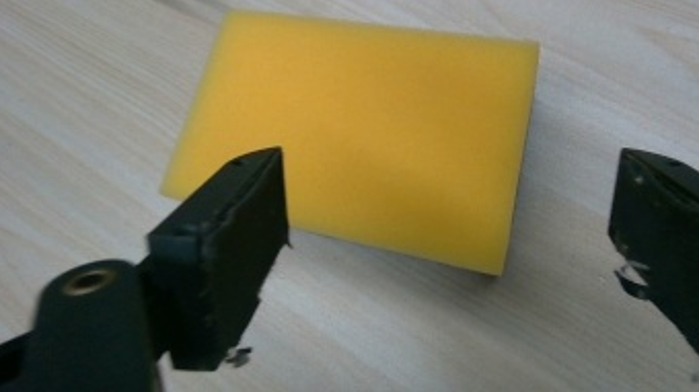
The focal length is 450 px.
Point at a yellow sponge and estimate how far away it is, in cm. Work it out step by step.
Location: (391, 107)
Opposite edges: (199, 89), (520, 160)
Size in the image = √((520 - 199)² + (160 - 89)²) = 329 px
Physical size ≈ 10.5 cm
Depth = focal length · physical size / size in the image = 450 · 10.5 / 329 = 14.4 cm
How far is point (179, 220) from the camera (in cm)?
6.6
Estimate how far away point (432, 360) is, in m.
0.15
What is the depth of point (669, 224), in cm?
7.8
